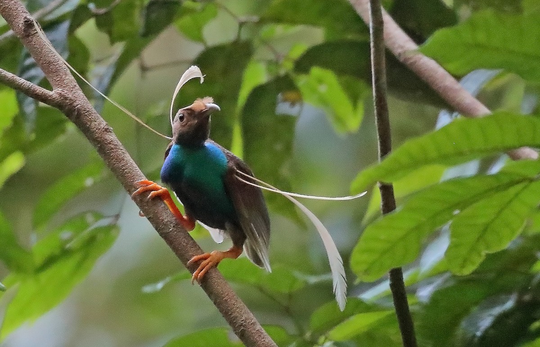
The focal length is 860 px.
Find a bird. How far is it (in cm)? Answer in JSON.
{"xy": [211, 190], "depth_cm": 95.0}
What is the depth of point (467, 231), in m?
0.80
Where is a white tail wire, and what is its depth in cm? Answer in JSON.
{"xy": [326, 241], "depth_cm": 84.6}
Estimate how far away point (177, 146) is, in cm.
95.7
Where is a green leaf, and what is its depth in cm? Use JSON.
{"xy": [361, 69], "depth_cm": 116.8}
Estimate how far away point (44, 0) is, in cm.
114.4
